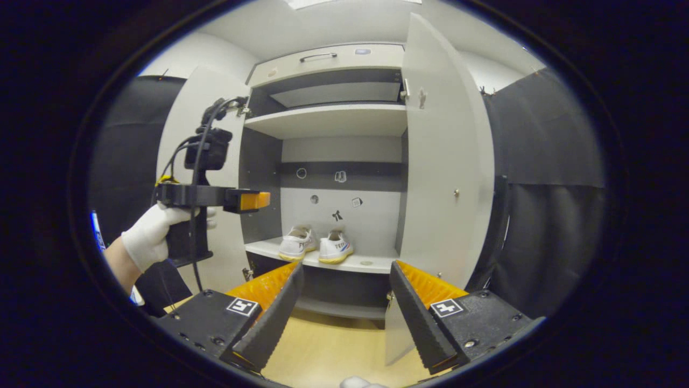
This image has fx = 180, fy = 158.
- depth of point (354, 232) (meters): 0.662
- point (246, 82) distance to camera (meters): 0.397
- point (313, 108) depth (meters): 0.393
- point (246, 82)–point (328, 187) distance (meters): 0.577
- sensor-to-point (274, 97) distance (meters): 0.530
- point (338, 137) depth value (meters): 0.642
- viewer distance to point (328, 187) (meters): 0.665
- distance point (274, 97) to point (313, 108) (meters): 0.303
